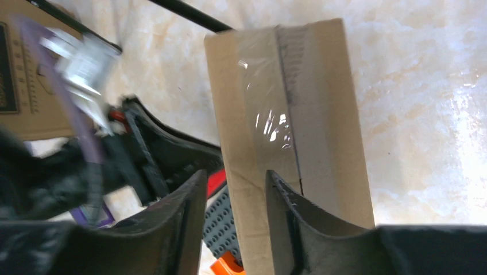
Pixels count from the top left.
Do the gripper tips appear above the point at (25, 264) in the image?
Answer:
yes
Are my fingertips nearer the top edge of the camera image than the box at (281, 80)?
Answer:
no
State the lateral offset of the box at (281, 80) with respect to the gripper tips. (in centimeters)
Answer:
right: 3.0 cm
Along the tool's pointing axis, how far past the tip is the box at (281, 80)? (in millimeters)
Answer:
58 mm
